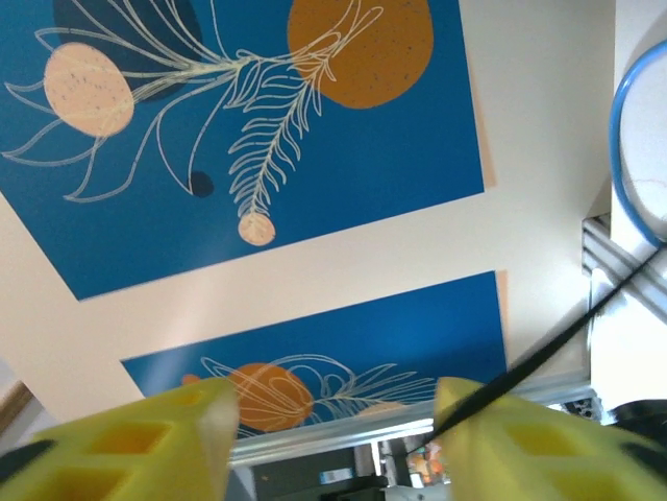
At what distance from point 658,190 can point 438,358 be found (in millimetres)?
390

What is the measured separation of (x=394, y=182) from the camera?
0.527 meters

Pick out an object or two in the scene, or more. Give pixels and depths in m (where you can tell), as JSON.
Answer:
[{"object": "light-blue tube", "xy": [619, 180], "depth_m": 0.443}, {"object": "black cable", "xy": [542, 349]}]

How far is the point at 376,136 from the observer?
1.640 feet

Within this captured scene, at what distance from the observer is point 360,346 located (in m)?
0.656

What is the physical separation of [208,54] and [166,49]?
0.159 ft

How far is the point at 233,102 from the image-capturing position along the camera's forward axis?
1.593 feet

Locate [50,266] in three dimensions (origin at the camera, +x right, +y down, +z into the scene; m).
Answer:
(-0.411, 0.024, 0.594)

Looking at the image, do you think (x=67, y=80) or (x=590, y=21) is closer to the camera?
(x=590, y=21)

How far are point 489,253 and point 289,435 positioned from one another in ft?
1.574

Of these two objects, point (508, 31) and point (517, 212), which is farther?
point (517, 212)

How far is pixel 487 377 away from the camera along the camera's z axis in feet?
2.265

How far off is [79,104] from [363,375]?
1.839 feet

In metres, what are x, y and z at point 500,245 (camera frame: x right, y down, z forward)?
(0.236, -0.007, 0.570)

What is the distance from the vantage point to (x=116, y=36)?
0.454m

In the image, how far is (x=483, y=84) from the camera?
0.471 meters

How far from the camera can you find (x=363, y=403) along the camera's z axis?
71.8 centimetres
